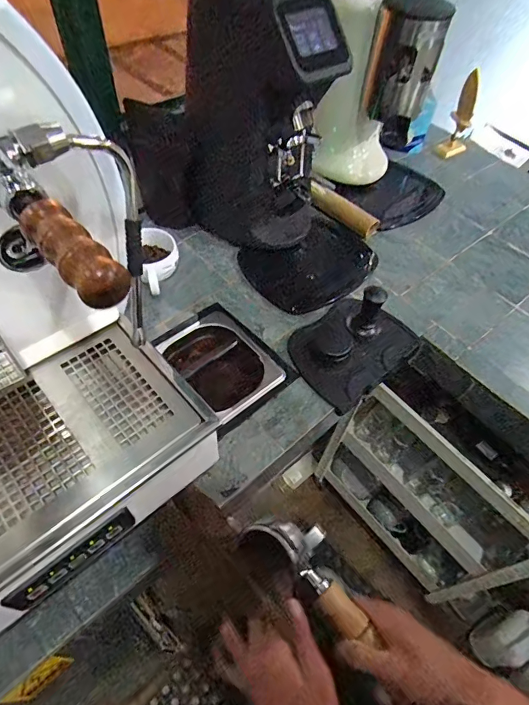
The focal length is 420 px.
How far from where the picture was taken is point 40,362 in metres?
0.445

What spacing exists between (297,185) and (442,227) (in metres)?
0.386

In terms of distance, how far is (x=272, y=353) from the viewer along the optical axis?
66.9cm

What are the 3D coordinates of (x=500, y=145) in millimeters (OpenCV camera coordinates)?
(942, -828, 1672)

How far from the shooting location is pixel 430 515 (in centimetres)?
104.0

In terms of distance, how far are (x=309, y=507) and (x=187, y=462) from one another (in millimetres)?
1112

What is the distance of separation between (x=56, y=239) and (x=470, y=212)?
955 mm

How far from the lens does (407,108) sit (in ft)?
2.625

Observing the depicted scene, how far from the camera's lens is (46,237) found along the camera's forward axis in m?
0.221

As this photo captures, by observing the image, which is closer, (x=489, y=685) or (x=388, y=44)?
(x=489, y=685)

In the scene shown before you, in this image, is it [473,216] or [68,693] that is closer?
[473,216]

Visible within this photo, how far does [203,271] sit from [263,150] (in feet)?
0.758

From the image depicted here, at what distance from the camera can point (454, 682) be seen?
35.2cm

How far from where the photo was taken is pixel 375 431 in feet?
3.646

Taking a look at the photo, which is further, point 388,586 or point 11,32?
point 388,586

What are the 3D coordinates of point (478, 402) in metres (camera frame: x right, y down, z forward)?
(0.358, 0.083, 0.699)

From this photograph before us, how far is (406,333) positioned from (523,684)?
1179 mm

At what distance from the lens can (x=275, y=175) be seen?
2.303ft

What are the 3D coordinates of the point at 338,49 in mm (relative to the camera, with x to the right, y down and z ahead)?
(98, -405, 558)

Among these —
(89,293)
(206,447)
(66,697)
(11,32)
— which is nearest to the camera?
(89,293)

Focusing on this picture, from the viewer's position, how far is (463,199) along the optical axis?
0.983 meters

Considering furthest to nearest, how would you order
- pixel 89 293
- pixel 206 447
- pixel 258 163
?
pixel 258 163 → pixel 206 447 → pixel 89 293

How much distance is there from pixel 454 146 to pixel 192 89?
29.07 inches
